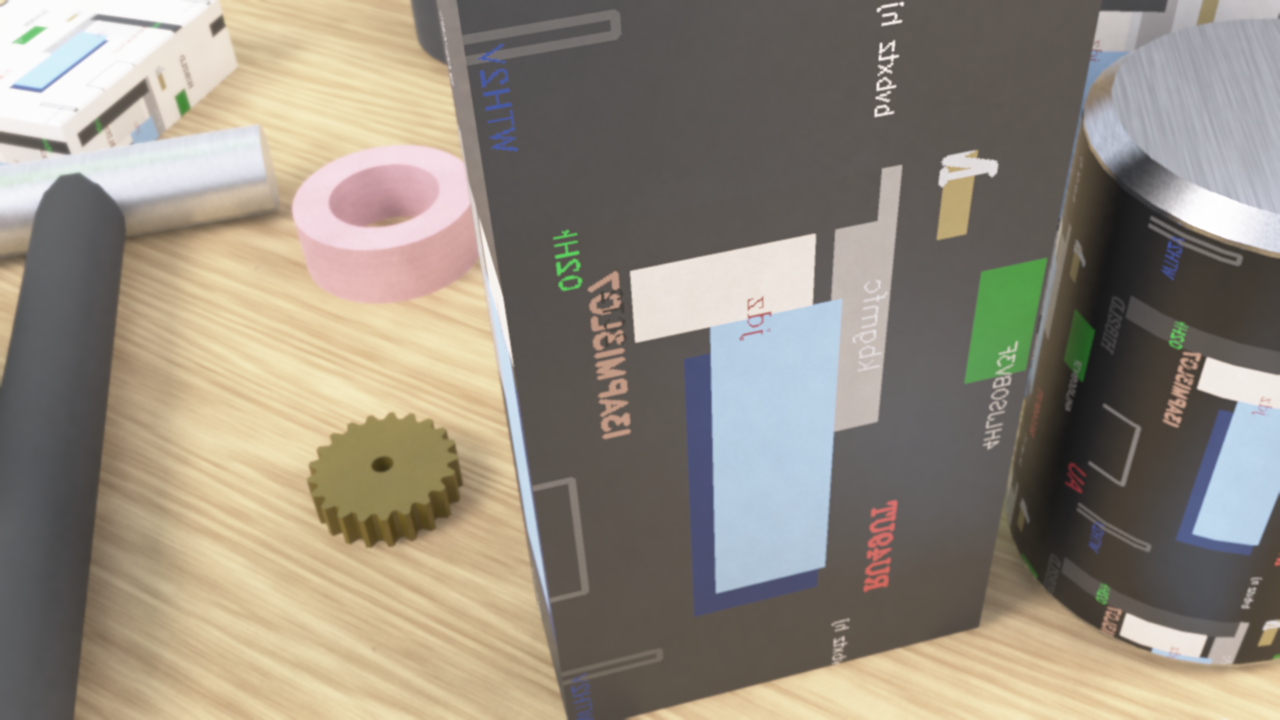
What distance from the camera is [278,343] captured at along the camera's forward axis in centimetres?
36.2

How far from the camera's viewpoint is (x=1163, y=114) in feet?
0.734

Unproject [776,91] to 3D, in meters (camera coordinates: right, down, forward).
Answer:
(0.019, -0.037, 0.179)

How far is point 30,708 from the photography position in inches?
9.87

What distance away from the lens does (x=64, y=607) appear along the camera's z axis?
273mm

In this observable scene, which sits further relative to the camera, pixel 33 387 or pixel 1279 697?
pixel 33 387

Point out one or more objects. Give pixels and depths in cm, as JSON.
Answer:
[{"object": "gear", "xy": [385, 479], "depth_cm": 30.8}]

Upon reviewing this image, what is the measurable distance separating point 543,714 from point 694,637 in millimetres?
38

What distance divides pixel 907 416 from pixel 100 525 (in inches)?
7.78

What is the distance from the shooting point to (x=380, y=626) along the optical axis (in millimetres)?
288

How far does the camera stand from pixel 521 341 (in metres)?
0.196

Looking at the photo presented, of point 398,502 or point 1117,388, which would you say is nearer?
point 1117,388

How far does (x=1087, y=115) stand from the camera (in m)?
0.231

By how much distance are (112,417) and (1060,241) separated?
24.0 cm

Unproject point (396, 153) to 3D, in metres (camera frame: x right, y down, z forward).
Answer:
(-0.073, -0.062, 0.396)

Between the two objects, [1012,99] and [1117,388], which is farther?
[1117,388]

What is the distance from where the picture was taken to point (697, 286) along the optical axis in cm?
19.8

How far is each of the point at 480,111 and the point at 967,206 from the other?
0.256 ft
